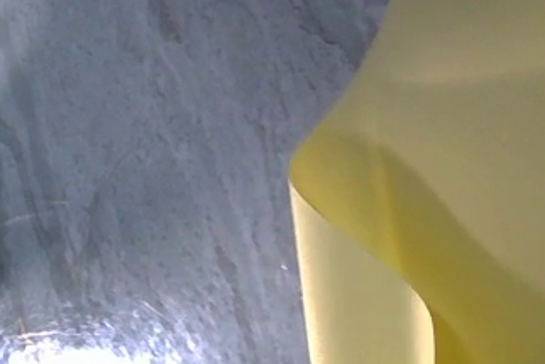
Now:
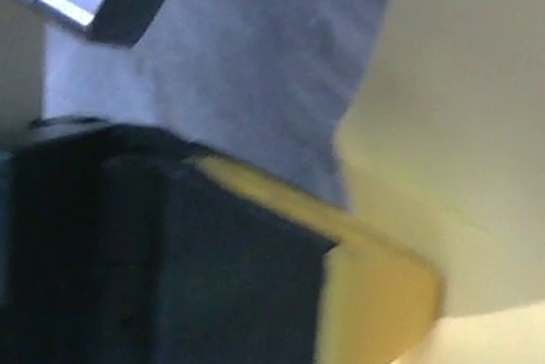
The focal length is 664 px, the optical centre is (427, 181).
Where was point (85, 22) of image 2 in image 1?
moved
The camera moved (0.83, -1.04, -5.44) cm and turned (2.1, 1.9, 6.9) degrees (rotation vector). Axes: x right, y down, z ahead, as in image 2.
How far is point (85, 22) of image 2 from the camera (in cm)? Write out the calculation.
Same point in image 1: it moved, so can't triangulate
Estimated depth ~ 11.9 cm
